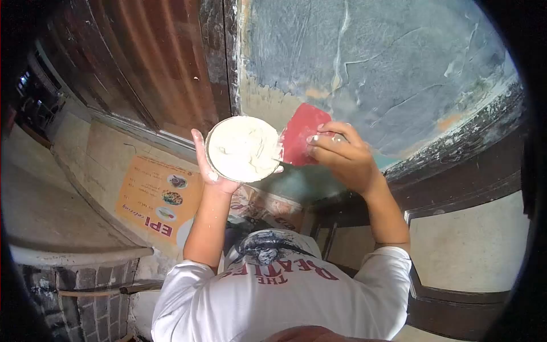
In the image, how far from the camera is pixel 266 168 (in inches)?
13.07

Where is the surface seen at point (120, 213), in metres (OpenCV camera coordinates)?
(-1.469, 0.394, 1.268)

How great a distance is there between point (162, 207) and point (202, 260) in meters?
1.31

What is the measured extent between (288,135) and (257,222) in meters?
1.22

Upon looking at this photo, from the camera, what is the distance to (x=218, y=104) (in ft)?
1.97

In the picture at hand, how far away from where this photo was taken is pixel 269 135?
14.46 inches

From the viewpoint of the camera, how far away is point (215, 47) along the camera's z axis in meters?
0.35

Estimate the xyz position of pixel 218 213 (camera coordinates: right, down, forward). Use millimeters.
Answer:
(-99, 81, 349)

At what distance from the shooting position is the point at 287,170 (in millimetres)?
923

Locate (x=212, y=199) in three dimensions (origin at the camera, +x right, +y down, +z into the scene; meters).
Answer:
(-0.108, 0.050, 0.338)

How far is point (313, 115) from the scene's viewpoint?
287mm

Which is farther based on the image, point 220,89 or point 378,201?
point 220,89

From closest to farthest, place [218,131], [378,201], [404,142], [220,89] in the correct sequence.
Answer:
1. [378,201]
2. [218,131]
3. [404,142]
4. [220,89]

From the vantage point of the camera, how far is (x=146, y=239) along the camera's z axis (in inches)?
48.07

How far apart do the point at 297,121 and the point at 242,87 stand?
0.26 m

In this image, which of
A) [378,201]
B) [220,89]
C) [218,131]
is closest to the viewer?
[378,201]

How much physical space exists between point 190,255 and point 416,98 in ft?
2.09

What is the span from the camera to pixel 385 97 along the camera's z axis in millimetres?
304

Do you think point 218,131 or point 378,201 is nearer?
point 378,201

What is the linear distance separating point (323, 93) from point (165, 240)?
5.283 feet

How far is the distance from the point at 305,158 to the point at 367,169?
98 millimetres

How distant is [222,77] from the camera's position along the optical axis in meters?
0.46
